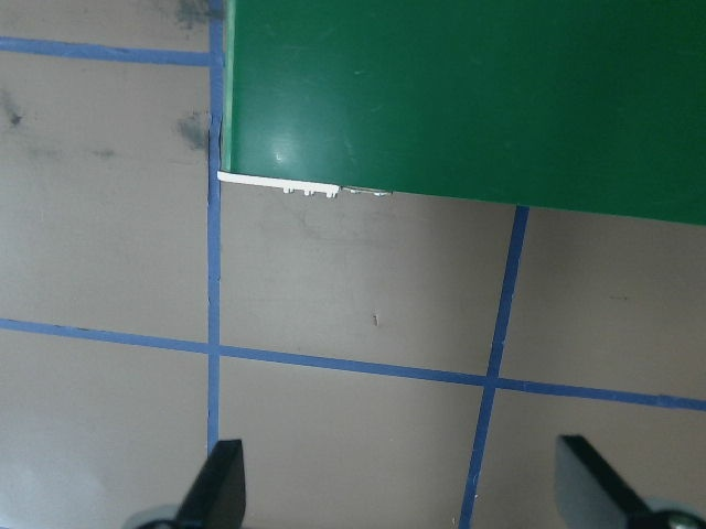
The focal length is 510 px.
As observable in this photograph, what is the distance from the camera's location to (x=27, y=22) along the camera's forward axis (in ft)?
1.254

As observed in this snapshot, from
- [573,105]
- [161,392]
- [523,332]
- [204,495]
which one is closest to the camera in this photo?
[204,495]

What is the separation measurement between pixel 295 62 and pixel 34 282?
31.2 centimetres

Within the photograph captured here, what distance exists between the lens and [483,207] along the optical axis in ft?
1.290

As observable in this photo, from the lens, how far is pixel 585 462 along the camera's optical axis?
0.127m

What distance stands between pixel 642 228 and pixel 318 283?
0.255 meters

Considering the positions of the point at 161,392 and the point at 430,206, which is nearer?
the point at 430,206

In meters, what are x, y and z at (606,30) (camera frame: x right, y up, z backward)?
(0.140, 0.131, -0.288)

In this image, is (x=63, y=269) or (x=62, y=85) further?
(x=63, y=269)

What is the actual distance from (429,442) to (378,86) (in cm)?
30.9

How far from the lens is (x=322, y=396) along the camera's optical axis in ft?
1.476

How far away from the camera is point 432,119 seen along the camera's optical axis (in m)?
0.308

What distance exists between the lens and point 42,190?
41.9 centimetres

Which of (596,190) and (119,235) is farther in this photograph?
(119,235)

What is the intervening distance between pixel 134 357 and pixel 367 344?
21.0 cm

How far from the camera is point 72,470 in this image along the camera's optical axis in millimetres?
496

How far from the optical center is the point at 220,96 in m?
0.386

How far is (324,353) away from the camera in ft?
1.438

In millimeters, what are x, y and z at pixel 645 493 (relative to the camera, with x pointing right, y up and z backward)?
(254, -206, -450)

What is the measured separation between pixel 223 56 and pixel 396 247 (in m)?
0.194

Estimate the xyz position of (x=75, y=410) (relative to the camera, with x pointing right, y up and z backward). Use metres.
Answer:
(-0.266, -0.140, -0.476)

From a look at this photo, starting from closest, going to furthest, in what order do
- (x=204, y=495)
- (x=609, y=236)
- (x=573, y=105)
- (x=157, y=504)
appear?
(x=204, y=495) < (x=573, y=105) < (x=609, y=236) < (x=157, y=504)

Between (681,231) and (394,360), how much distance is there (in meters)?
0.245
